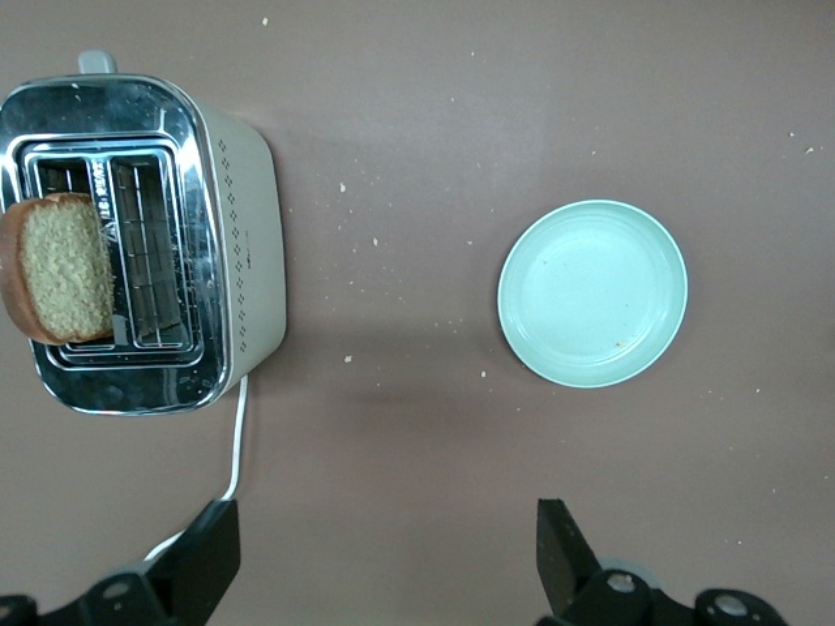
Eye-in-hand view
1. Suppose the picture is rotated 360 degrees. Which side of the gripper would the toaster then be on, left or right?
left
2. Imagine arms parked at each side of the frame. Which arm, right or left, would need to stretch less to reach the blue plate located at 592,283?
right
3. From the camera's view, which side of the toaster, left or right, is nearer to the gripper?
right
